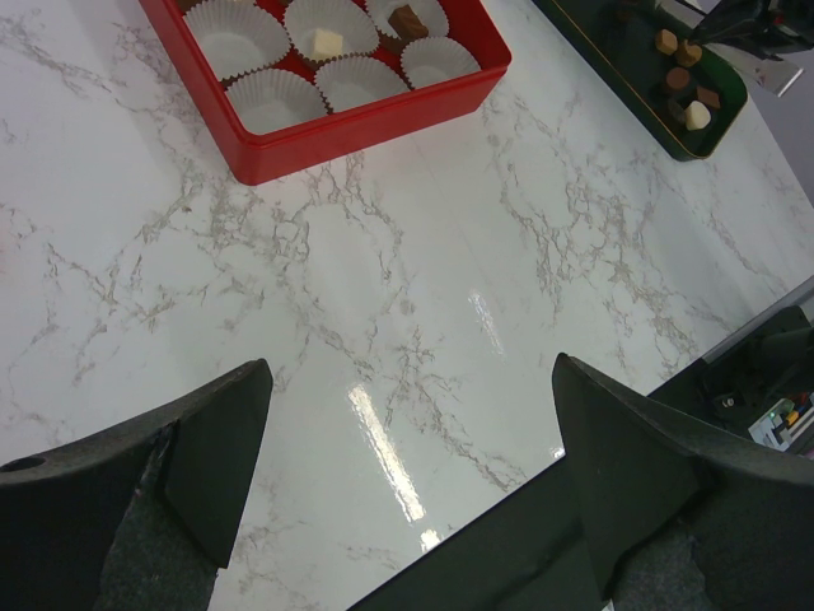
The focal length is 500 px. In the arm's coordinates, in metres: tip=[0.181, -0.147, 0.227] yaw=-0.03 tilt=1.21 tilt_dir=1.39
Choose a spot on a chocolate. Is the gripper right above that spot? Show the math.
Chocolate: at (405, 22)
Going straight down, the gripper lands at: (301, 422)
Error right in the picture: about 0.067 m
Error up in the picture: about 0.353 m
Picture right, in the arm's axes = (cos(yaw), sin(yaw)) = (cos(-0.03), sin(-0.03)) = (1.000, -0.030)
Picture up, in the arm's axes = (-sin(yaw), cos(yaw)) = (0.030, 1.000)
Move = error right * picture right + error up * picture up = 0.067 * (1.000, -0.030) + 0.353 * (0.030, 1.000) = (0.078, 0.351) m
Target = tip + move = (0.181, -0.147) + (0.078, 0.351) = (0.259, 0.204) m
Distance to move = sqrt(0.078^2 + 0.351^2) = 0.360 m
Lined up (within 0.02 m)? 0.360 >= 0.02, so no
